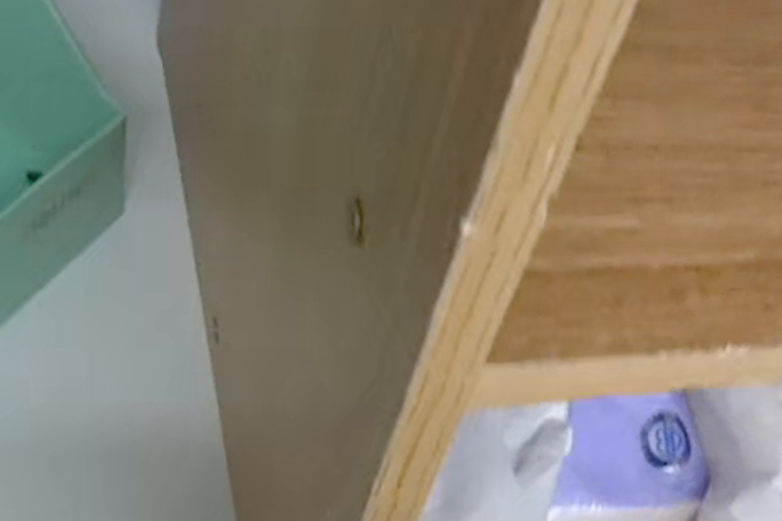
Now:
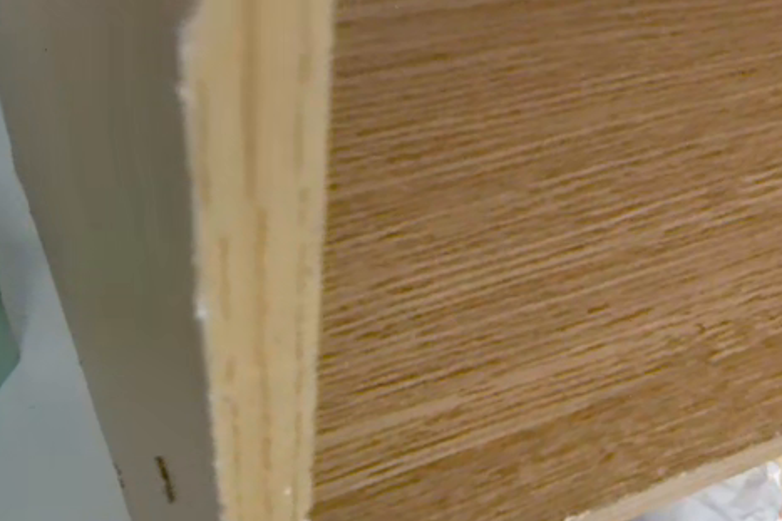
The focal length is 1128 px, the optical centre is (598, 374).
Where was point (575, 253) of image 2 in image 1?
[764, 114]
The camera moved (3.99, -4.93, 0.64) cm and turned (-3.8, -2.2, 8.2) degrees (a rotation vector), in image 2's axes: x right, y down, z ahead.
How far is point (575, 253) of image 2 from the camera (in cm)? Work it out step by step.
Match in image 1: (764, 114)
Lens distortion: small, but non-square pixels can throw off triangulation
Estimated depth ~ 22.6 cm
